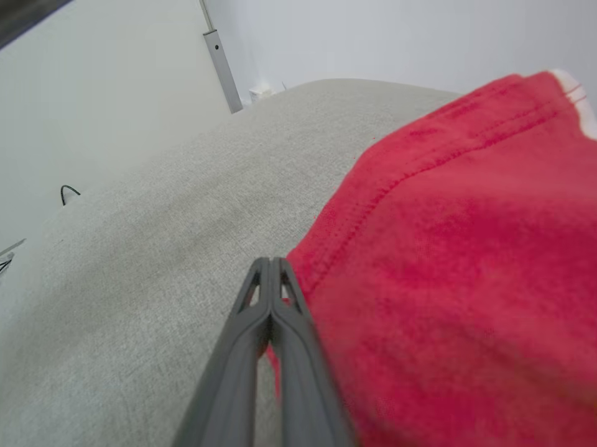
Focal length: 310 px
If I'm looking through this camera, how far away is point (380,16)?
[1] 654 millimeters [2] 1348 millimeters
[1] 654 millimeters

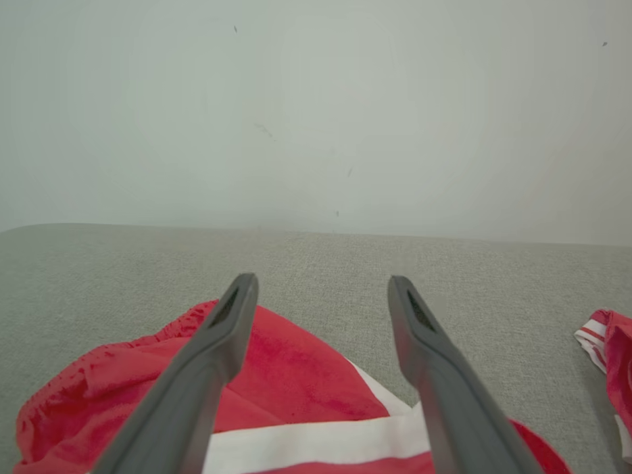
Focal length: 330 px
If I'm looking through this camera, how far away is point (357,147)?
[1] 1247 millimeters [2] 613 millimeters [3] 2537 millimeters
[2] 613 millimeters

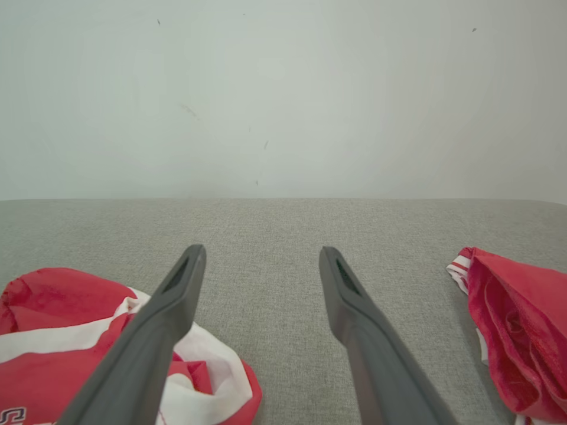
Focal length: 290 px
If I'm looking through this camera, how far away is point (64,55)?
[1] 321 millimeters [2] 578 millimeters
[2] 578 millimeters

